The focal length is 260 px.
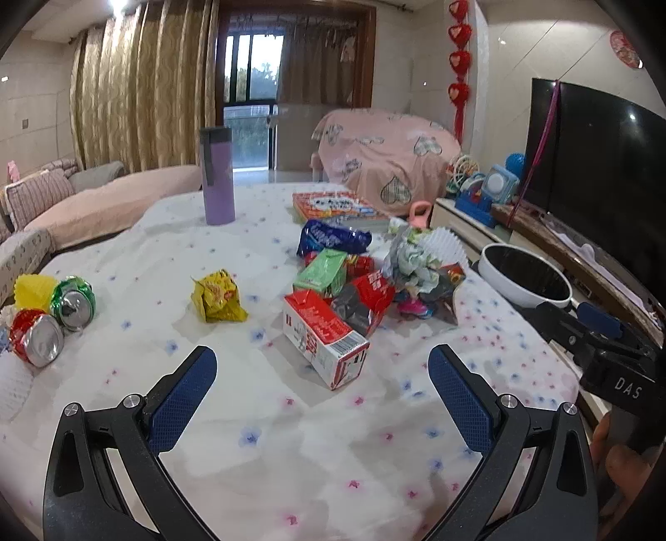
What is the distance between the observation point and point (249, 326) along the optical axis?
10.42 inches

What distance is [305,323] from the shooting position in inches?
8.37

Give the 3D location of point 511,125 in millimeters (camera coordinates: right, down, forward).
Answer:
(1192, -926, 1065)

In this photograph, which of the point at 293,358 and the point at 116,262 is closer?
the point at 293,358

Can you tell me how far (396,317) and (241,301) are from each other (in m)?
0.184

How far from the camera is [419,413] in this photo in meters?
0.184

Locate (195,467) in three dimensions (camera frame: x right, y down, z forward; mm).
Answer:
(-91, 141, 130)

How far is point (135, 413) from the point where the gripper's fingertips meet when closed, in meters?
0.095

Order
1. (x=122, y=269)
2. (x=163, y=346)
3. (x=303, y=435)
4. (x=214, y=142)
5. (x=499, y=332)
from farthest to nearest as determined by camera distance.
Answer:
(x=214, y=142) > (x=122, y=269) > (x=499, y=332) > (x=163, y=346) > (x=303, y=435)

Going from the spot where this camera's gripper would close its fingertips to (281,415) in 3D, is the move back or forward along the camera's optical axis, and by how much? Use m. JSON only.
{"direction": "forward", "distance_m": 0.050}

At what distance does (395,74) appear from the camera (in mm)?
1874

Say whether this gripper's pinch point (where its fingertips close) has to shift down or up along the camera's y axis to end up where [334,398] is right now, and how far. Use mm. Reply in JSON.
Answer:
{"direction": "down", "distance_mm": 70}

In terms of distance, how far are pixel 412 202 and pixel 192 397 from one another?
5.558 feet

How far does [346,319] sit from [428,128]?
73.65 inches

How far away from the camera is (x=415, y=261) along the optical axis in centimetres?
26.8

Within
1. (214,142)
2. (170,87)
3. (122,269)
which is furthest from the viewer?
(170,87)

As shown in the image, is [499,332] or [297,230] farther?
[297,230]

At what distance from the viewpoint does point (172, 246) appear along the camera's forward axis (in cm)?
39.6

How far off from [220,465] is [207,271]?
10.47 inches

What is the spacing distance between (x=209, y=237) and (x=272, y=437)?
1.190 feet

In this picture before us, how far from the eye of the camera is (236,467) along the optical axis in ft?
0.452

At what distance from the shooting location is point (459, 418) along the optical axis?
0.070 meters

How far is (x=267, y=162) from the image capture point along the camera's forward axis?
3519mm

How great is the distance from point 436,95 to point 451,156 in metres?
0.826

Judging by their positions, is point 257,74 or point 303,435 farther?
point 257,74

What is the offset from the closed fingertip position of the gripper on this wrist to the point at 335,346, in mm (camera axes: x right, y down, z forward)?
(12, 22, 62)

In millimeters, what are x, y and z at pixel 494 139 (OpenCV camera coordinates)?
(1149, -884, 1238)
